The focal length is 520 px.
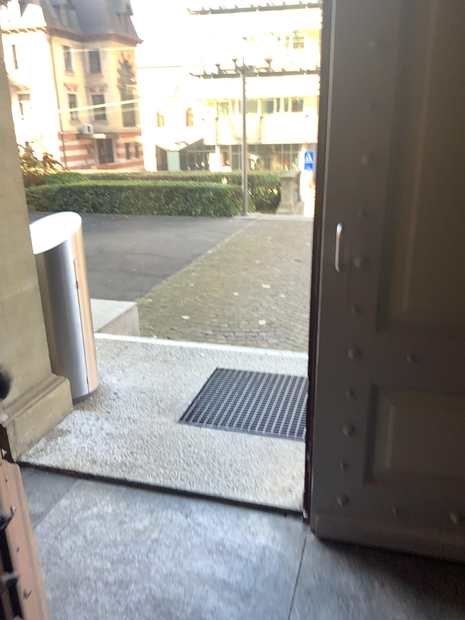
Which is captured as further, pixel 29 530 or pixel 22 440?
pixel 22 440

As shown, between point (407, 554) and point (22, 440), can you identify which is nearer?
point (407, 554)

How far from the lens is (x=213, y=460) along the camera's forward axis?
8.02 ft

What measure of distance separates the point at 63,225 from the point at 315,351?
159 cm

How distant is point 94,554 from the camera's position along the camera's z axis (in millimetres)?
1917

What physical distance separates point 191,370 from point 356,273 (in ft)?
6.82

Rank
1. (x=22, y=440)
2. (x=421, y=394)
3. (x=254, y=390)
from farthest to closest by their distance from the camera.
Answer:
(x=254, y=390) > (x=22, y=440) > (x=421, y=394)

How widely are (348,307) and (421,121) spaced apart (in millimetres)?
582

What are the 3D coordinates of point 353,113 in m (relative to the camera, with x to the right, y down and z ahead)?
(0.35, -0.55, 1.49)

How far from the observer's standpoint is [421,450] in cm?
173

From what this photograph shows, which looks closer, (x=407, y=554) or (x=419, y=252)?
(x=419, y=252)

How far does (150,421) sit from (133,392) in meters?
0.40

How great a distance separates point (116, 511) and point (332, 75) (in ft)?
5.99

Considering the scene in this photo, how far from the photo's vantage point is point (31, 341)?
255cm

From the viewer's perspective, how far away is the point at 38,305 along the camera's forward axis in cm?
256

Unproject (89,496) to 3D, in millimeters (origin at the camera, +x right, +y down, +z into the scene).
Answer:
(-613, 835, 2225)

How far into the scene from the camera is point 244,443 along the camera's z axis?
257cm

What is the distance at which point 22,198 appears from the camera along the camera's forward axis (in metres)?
2.41

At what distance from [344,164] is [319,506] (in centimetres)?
121

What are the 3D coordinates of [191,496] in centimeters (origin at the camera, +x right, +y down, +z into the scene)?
(-17, 83, 222)

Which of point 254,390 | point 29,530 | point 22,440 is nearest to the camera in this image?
point 29,530

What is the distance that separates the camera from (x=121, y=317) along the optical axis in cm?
447

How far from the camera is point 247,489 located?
2.24 meters
